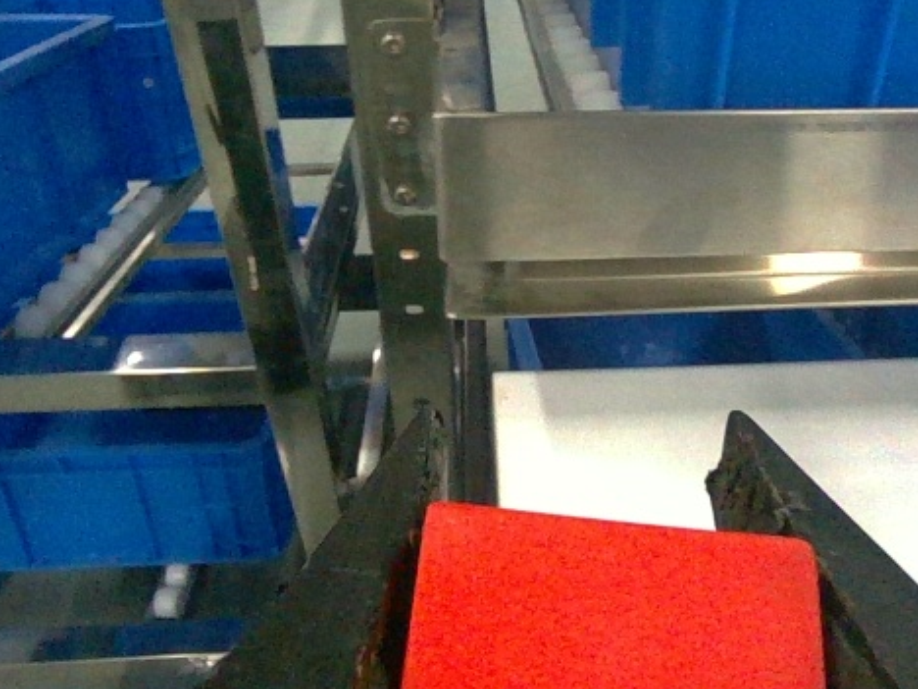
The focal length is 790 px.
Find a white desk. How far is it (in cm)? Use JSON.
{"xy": [885, 448], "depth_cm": 41.8}
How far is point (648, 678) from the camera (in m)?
0.062
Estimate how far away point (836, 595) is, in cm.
6.9
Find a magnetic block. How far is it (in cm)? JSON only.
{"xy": [614, 611], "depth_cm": 6.5}
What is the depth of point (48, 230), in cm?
63.8
